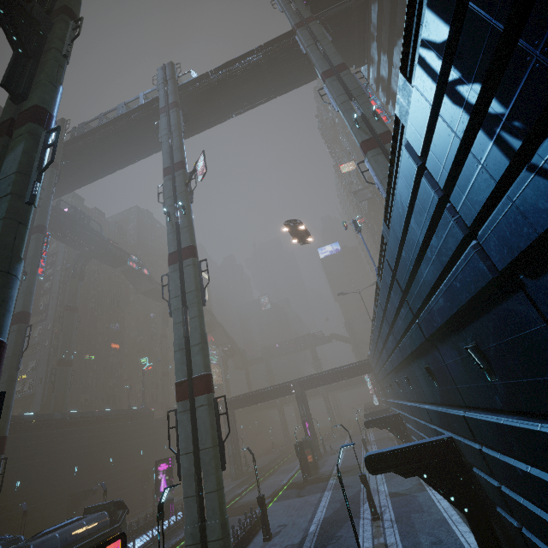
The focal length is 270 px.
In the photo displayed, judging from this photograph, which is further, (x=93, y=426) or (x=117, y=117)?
(x=93, y=426)

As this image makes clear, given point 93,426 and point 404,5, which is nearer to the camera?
point 404,5

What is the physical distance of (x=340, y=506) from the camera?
21625 millimetres

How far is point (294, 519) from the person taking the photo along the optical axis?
21.4 meters

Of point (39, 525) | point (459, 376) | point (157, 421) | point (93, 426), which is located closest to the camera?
point (459, 376)

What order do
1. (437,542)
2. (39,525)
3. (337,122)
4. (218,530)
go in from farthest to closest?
(337,122)
(39,525)
(437,542)
(218,530)

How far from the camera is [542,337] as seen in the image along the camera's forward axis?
4.38 meters

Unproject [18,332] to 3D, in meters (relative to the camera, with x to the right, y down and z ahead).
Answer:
(-19.92, 4.57, 21.36)

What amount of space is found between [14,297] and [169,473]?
106ft

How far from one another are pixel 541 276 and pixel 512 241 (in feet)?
2.14

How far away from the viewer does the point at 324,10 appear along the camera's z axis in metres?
28.2

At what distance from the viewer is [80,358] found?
50.7 m

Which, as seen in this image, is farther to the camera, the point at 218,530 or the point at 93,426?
the point at 93,426

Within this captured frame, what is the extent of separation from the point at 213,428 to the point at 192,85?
34.6 m

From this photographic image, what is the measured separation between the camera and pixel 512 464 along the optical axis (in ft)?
21.3

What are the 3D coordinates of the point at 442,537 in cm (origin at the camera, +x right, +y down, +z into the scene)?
(857, 1341, 1395)

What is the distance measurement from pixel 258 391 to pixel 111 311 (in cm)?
3791

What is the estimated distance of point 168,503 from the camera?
96.3ft

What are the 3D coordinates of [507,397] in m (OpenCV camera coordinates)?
(5.20, 2.76, 6.10)

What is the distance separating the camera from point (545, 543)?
6211 mm

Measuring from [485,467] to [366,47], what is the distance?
38892 mm

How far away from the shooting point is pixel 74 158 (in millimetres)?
34469

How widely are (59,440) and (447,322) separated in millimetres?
44738
